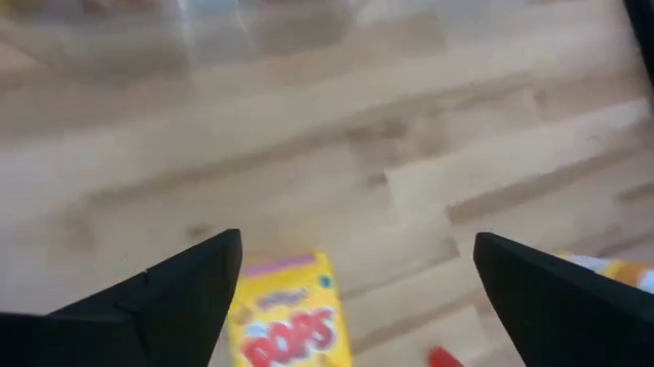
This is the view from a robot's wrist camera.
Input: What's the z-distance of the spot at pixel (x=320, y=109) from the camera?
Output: Roughly 0.276 metres.
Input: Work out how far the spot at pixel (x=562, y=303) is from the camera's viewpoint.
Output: Estimated at 0.072 metres.
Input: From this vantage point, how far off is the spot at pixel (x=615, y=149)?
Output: It's about 0.337 metres away.
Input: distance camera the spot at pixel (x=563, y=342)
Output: It's roughly 0.072 metres from the lens.
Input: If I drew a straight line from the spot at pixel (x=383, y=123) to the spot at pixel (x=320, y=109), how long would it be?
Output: It's about 0.056 metres.
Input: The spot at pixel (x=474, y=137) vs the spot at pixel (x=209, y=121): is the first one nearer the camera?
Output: no
